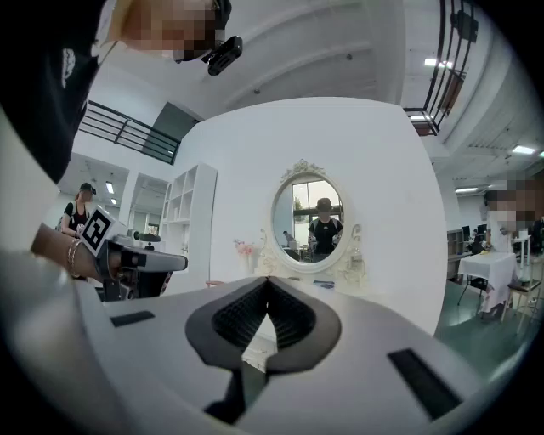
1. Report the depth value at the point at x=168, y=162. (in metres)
Around 2.503 metres.
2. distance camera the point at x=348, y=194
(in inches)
Around 27.3 inches.
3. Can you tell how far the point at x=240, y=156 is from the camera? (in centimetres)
Around 122.9 centimetres.
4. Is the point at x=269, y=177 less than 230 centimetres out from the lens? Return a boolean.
True
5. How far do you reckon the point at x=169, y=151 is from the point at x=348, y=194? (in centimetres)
Around 378.9 centimetres.
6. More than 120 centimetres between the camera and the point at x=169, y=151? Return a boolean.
True
